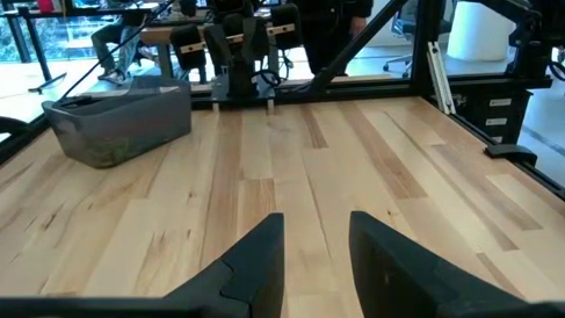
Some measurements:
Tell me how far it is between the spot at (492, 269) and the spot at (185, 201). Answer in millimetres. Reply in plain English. Somewhere around 329 millimetres.
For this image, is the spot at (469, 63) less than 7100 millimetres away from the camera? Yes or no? Yes.
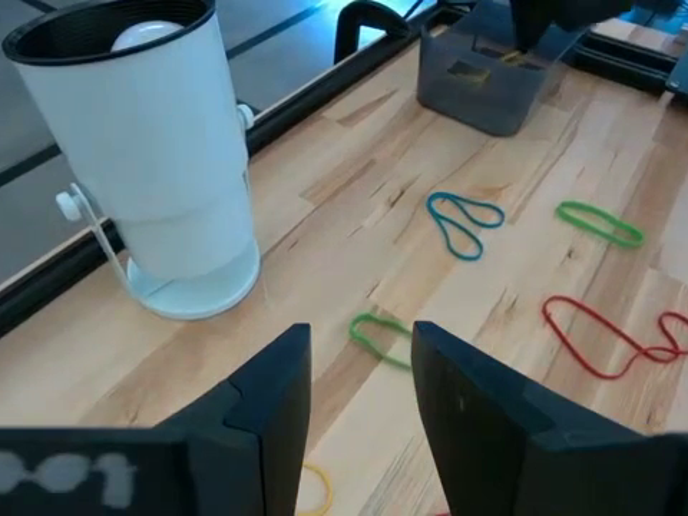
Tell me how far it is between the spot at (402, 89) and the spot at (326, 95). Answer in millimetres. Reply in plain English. Somewhere around 97 millimetres.
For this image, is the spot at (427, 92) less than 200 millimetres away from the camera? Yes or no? No.
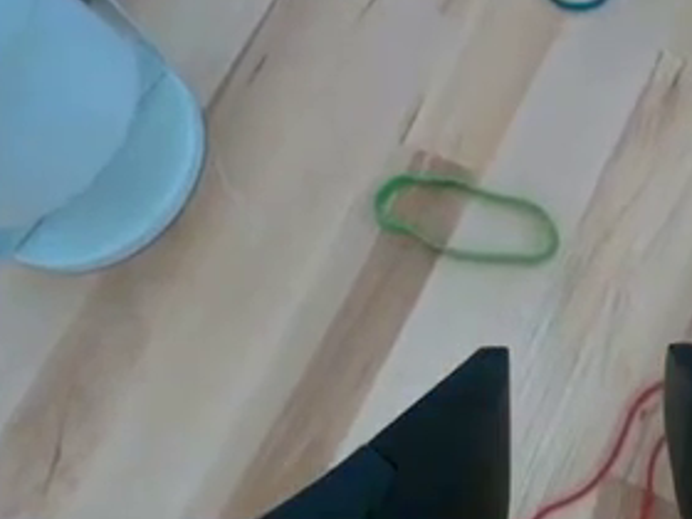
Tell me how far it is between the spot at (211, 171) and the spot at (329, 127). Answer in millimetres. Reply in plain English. Somewhere around 55 millimetres.
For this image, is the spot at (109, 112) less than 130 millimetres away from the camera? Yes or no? No.
